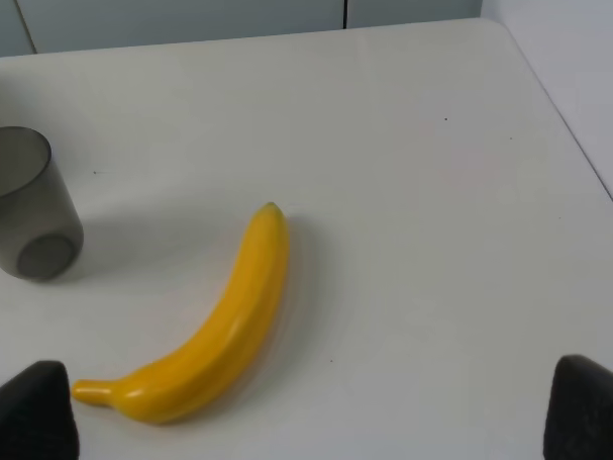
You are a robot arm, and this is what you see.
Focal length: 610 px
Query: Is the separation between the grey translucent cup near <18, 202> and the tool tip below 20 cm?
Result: No
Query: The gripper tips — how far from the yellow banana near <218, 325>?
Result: Roughly 27.5 cm
